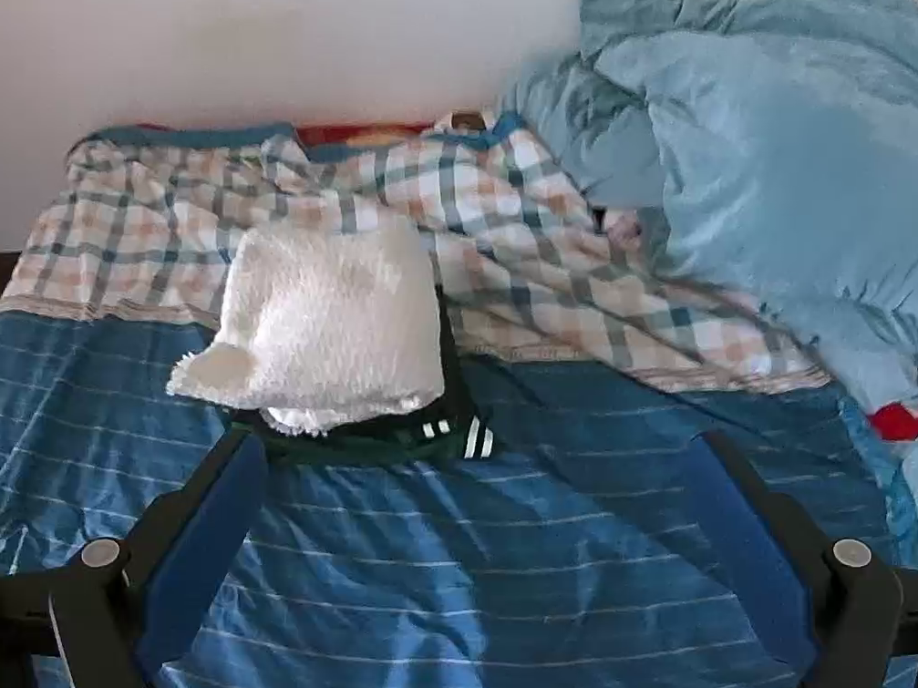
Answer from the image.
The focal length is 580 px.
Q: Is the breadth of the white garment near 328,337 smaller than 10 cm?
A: nope
